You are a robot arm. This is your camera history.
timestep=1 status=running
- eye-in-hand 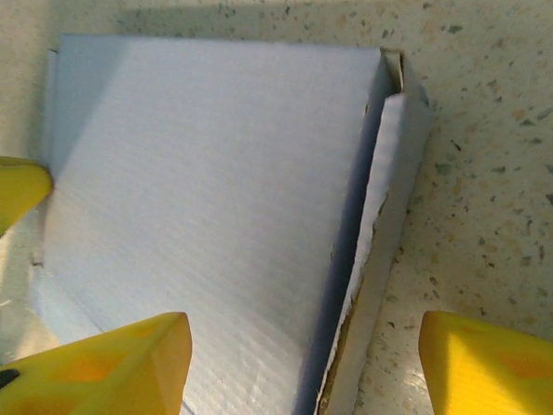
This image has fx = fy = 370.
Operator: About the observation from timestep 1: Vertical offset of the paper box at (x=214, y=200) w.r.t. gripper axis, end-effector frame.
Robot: That's 15 mm up, gripper frame.
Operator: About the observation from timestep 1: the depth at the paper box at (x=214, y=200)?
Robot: Roughly 125 mm from the viewpoint.
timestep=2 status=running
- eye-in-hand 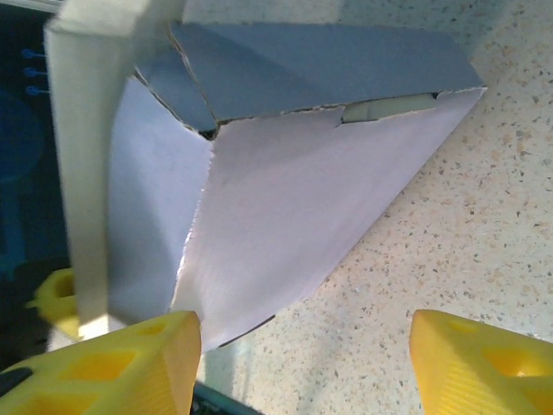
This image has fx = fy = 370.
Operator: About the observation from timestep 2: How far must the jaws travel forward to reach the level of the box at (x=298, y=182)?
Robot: It's 45 mm.
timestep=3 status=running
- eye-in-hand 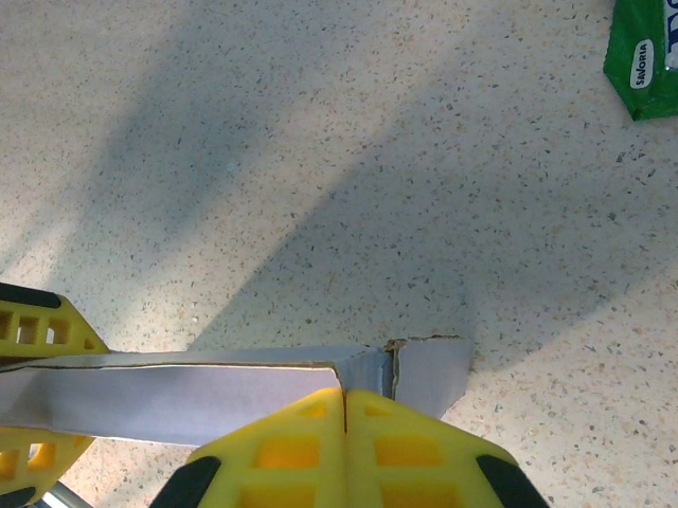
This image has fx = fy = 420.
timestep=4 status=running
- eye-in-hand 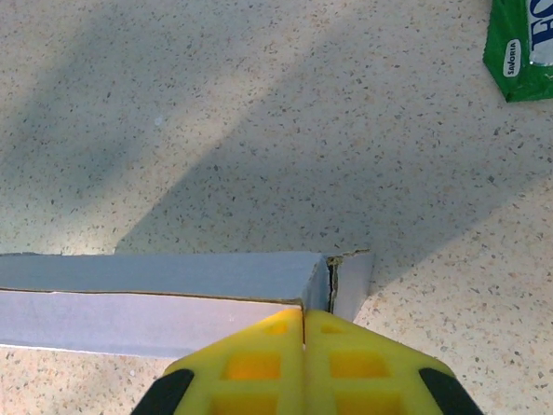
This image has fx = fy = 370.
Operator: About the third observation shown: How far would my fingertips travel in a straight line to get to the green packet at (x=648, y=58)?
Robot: About 238 mm.
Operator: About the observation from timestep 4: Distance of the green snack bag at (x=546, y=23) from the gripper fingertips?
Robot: The gap is 238 mm.
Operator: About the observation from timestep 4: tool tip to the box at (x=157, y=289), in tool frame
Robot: Roughly 43 mm to the left, 1 mm up and 14 mm forward.
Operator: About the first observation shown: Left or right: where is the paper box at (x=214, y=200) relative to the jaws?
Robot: Should be left.
